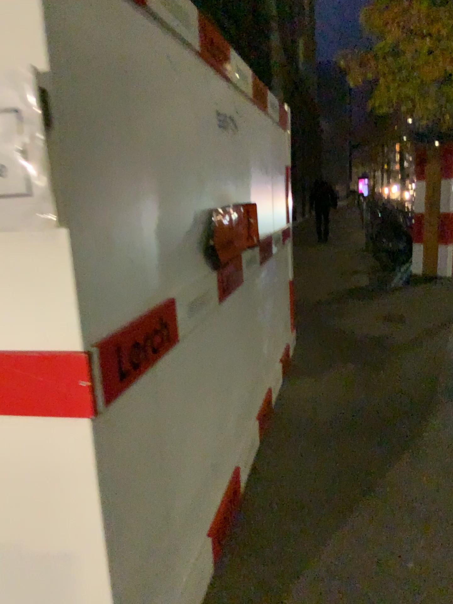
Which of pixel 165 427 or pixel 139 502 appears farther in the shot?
pixel 165 427

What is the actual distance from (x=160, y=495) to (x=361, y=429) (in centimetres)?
184

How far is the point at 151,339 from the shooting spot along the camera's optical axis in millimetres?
1422

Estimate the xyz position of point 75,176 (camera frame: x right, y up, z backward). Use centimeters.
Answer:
(-31, 25, -104)

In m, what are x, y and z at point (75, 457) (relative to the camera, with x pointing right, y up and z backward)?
(-0.34, -0.37, -1.14)

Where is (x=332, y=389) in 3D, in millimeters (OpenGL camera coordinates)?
(795, -697, -3705)

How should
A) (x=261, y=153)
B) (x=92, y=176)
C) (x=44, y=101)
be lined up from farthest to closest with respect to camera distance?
(x=261, y=153)
(x=92, y=176)
(x=44, y=101)

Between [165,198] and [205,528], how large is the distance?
122 cm

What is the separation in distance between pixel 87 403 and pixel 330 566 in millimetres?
1331

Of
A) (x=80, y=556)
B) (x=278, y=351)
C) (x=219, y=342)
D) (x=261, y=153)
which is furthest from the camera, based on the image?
(x=278, y=351)

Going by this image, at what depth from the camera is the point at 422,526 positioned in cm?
217

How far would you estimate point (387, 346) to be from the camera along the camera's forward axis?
15.0 ft

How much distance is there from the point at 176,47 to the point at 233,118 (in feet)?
2.62

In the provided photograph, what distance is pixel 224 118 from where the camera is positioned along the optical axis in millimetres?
2326

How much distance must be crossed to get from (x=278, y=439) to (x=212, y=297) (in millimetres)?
1287

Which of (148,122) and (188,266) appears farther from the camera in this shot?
(188,266)

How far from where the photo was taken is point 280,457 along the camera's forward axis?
277 centimetres

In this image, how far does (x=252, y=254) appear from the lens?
10.6ft

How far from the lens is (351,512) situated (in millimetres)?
2268

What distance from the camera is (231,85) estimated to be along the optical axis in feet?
8.02

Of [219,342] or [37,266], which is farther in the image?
[219,342]

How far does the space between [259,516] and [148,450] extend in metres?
1.04

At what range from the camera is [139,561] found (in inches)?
56.7
